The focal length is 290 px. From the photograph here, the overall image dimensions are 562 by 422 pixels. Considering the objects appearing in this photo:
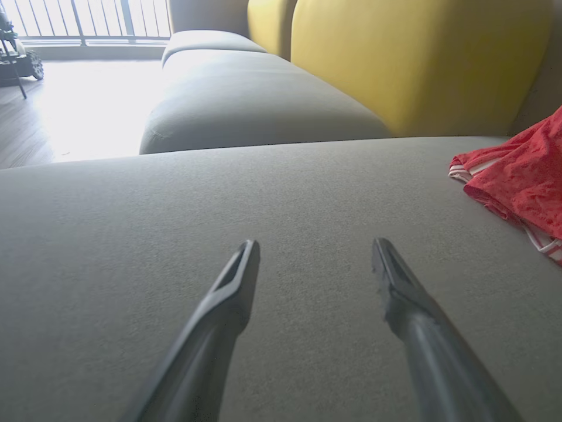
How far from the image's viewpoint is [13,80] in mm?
2154

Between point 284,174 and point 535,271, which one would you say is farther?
point 284,174

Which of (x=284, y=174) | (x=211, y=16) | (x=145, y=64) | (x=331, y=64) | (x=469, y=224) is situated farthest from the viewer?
(x=145, y=64)

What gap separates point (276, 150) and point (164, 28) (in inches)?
145.61

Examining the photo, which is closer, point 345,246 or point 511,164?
point 345,246

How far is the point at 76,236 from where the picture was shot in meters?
0.247

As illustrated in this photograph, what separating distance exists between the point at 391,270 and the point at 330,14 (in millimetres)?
1195

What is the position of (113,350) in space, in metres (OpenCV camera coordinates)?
(-0.095, 0.080, 0.167)

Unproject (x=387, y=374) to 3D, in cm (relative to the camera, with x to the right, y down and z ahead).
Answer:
(6.2, 9.5, 15.5)

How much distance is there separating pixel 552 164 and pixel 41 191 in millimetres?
522

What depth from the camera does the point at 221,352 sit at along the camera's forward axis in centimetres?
7.1

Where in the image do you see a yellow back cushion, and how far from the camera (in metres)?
[407, 59], 0.651 metres

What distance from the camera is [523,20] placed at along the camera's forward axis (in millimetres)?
538

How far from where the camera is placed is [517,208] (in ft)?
0.823

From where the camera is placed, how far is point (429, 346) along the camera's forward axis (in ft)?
0.197

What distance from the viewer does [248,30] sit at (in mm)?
2513

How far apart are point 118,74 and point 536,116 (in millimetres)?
2903

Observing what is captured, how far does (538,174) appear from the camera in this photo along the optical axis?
0.258 m
